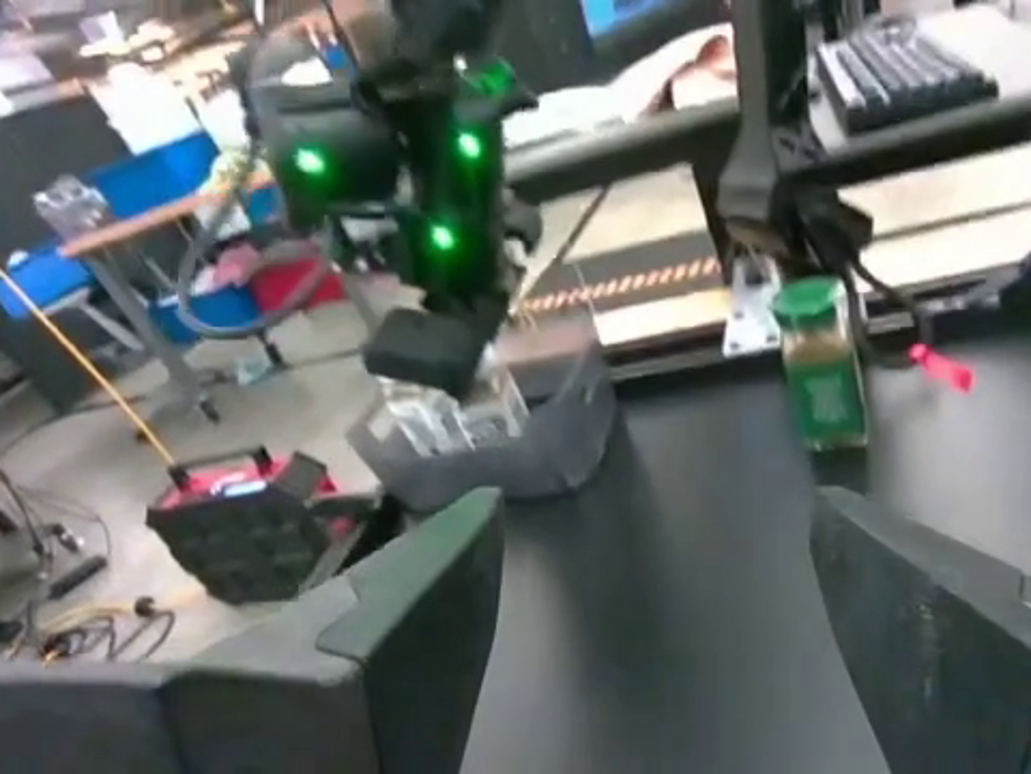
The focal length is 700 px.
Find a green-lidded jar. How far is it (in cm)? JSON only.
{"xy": [812, 314], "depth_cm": 41.3}
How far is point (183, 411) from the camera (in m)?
3.759
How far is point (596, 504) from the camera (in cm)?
50.0
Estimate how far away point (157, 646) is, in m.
2.070
